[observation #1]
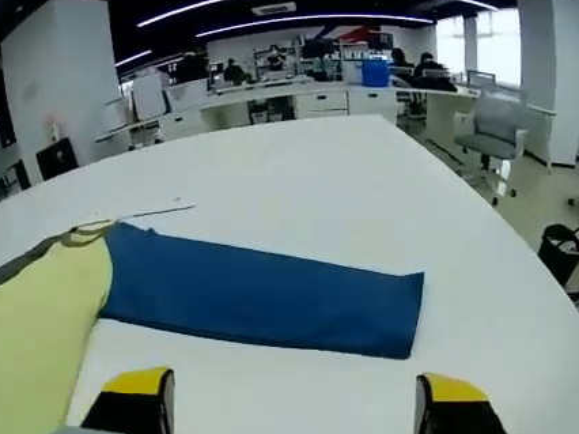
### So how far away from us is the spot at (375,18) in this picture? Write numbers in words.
Four hundred ninety centimetres.

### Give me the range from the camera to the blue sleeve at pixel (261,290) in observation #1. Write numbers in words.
Twenty-six centimetres.

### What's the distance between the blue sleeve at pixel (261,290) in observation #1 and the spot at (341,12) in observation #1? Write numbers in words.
Six hundred fifty-nine centimetres.

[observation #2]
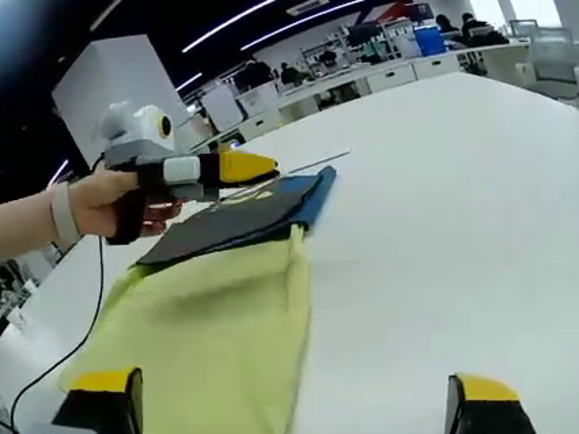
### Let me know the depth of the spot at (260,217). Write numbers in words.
Thirty-seven centimetres.

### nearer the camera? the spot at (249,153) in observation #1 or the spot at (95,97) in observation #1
The spot at (249,153) in observation #1.

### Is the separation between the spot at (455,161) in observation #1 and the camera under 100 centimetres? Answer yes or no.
No.

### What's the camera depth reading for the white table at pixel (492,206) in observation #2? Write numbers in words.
Twenty-one centimetres.

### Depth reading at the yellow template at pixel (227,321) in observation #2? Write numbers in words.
Twenty-two centimetres.

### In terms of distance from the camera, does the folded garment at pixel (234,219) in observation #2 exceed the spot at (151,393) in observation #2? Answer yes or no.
Yes.

